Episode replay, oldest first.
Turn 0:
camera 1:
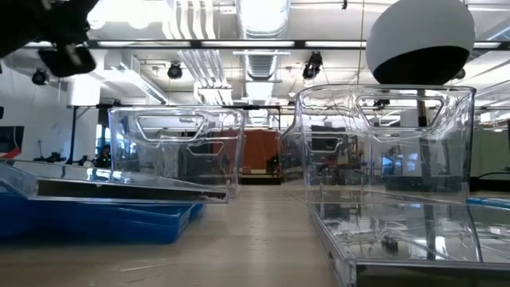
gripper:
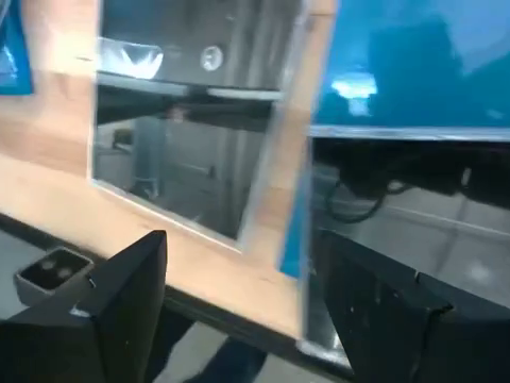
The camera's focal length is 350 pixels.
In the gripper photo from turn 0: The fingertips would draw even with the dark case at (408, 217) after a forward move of 0.047 metres.
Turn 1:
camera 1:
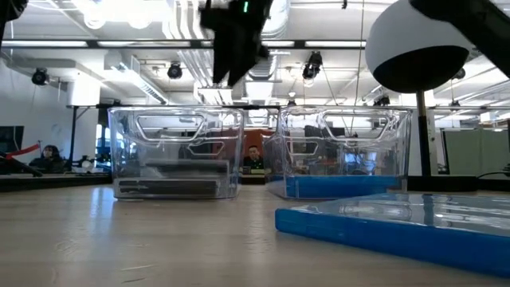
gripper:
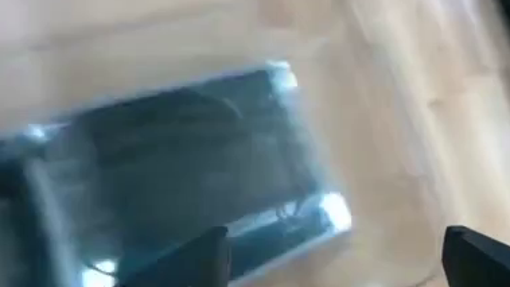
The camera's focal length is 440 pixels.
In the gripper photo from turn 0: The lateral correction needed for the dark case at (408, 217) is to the right.
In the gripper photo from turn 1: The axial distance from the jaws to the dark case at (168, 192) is 0.160 metres.
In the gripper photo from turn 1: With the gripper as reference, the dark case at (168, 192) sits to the left.
